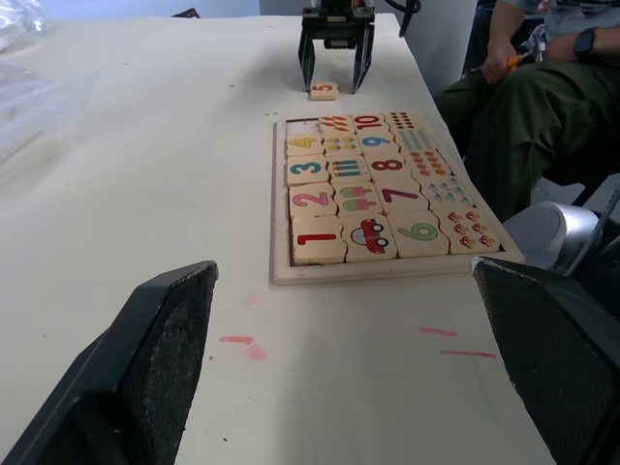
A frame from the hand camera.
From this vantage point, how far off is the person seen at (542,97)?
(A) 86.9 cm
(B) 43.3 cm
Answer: A
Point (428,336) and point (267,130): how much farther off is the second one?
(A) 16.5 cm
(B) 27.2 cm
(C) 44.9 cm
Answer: A
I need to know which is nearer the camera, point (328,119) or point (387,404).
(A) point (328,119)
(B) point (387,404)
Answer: B
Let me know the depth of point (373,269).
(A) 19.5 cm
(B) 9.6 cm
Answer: A
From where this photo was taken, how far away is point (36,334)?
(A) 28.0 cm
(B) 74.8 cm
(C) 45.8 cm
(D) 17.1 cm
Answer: D
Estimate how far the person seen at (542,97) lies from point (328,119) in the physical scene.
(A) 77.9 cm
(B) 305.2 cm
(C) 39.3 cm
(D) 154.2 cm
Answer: A
